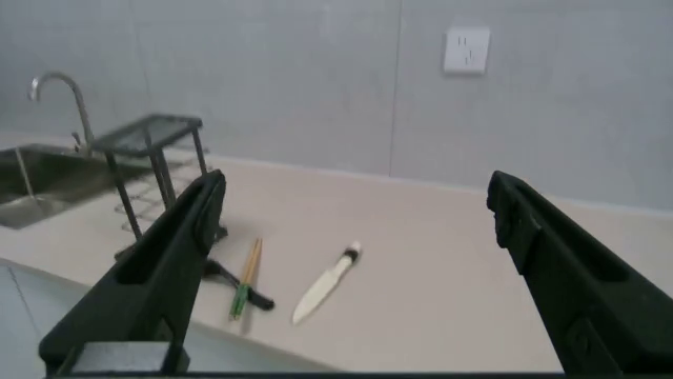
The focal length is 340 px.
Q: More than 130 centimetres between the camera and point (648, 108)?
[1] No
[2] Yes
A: 1
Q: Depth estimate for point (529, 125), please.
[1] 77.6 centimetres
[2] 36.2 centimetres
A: 1
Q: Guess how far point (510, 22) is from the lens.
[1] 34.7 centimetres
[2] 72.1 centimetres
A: 2
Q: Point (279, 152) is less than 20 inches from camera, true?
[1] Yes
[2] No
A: 2
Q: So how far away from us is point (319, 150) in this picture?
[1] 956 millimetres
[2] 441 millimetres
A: 1
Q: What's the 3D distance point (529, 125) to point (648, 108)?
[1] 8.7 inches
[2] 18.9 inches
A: 1
